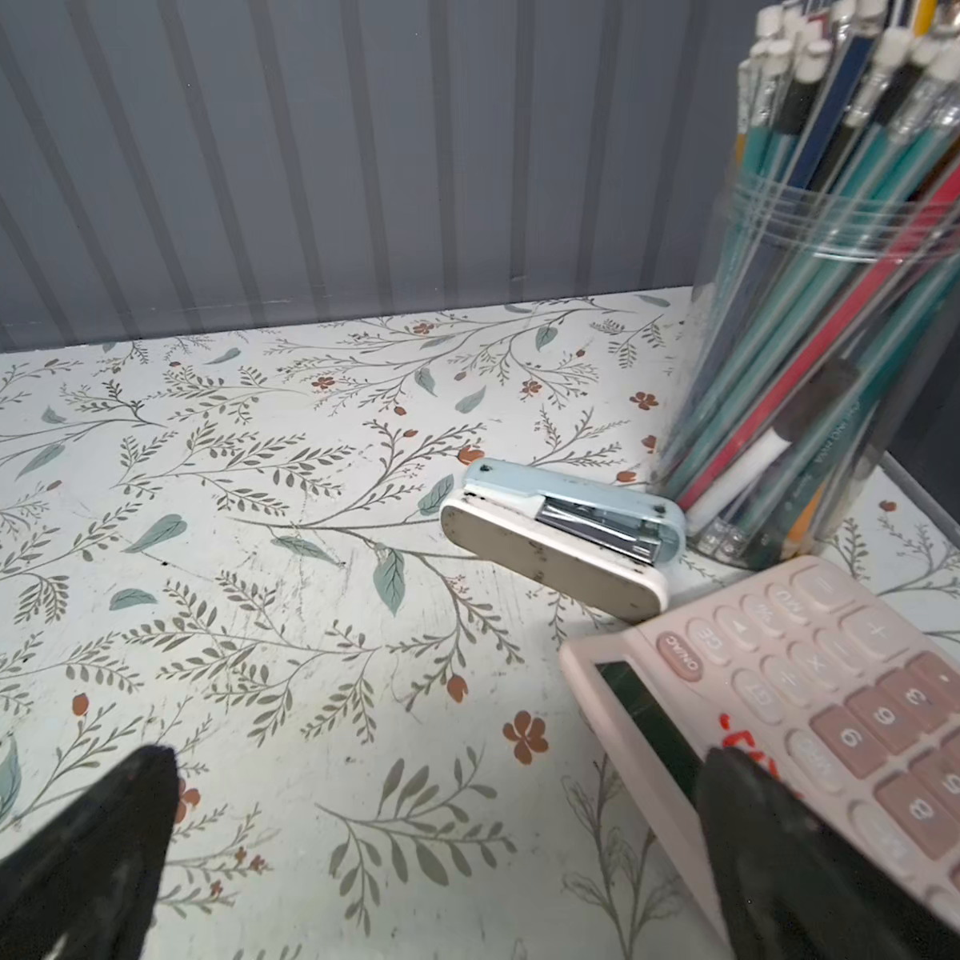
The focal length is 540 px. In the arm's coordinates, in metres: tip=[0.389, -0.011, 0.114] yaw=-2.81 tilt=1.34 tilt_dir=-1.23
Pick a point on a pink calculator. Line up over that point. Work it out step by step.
Pink calculator: pixel (784, 668)
Going straight down, the gripper lands at: (451, 934)
Error right in the picture ≈ 0.120 m
Error up in the picture ≈ 0.062 m
Picture right, in the arm's axes = (cos(yaw), sin(yaw)) = (cos(-2.81), sin(-2.81)) = (-0.946, -0.326)
Picture up, in the arm's axes = (-sin(yaw), cos(yaw)) = (0.326, -0.946)
Move = error right * picture right + error up * picture up = 0.120 * (-0.946, -0.326) + 0.062 * (0.326, -0.946) = (-0.093, -0.098) m
New position = tip + move = (0.389, -0.011) + (-0.093, -0.098) = (0.296, -0.109) m
Length of the move = sqrt((-0.093)^2 + (-0.098)^2) = 0.135 m
Lined up before moving (within 0.02 m)? 0.135 >= 0.02, so no
